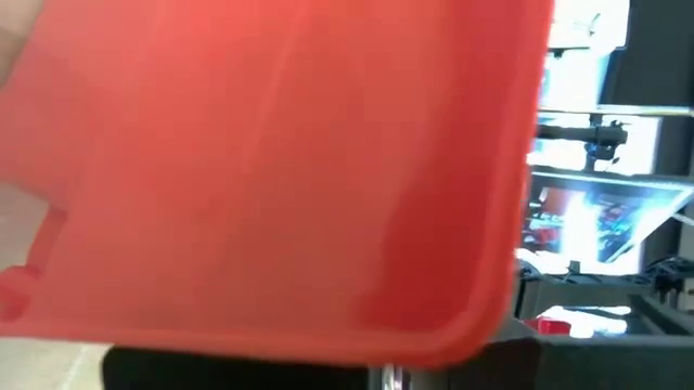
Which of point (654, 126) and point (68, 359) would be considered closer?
point (68, 359)

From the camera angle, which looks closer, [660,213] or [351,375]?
[351,375]

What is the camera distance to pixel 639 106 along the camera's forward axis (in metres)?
2.533

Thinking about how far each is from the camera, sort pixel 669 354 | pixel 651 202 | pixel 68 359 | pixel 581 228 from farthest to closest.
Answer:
pixel 581 228
pixel 651 202
pixel 68 359
pixel 669 354

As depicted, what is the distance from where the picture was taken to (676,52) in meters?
2.496

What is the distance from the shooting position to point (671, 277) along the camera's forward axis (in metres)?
0.309

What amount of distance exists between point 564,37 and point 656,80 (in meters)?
0.711

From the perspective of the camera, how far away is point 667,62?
8.237ft

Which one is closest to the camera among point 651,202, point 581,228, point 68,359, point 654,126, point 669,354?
point 669,354

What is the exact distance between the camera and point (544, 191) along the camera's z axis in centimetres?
97.1

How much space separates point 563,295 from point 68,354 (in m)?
0.538

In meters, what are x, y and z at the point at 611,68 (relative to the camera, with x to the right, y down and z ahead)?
(1.962, -0.987, 2.616)

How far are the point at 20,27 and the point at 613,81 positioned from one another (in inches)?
131.79

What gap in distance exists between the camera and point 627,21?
2524 millimetres

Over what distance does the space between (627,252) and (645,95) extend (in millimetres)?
2206

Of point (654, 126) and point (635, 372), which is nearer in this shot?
point (635, 372)

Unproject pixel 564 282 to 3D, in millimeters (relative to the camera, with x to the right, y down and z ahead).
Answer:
(294, 113, 478)

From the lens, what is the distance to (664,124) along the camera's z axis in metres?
2.499

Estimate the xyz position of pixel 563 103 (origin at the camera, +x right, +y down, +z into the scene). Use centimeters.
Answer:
(168.3, -76.2, 275.4)

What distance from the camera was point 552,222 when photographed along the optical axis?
1.061 m

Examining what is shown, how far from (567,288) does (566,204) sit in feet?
1.966

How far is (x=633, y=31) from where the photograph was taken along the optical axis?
2.576m

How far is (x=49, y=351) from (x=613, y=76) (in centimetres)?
337.8
